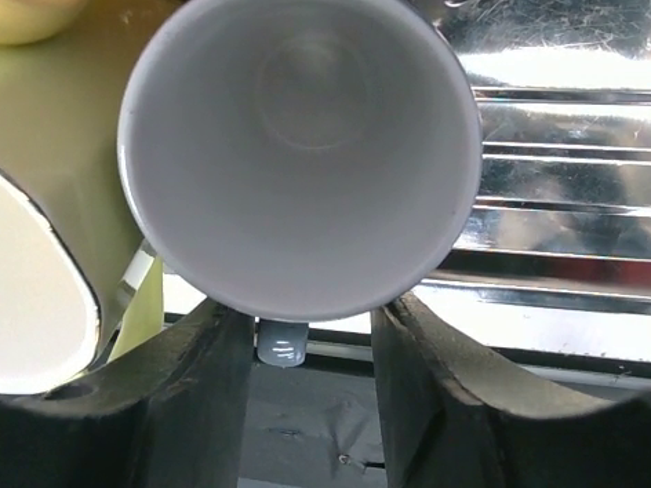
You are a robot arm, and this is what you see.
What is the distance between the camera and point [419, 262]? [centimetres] It's roughly 9.4cm from the lens.
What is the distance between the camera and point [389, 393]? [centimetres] It's roughly 11.1cm from the lens.
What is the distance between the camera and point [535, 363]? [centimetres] It's roughly 25.8cm from the lens.
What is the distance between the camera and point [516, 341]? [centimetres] It's roughly 25.0cm from the lens.
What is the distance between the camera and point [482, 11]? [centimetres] It's roughly 16.0cm from the lens.
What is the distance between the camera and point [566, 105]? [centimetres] It's roughly 17.5cm from the lens.
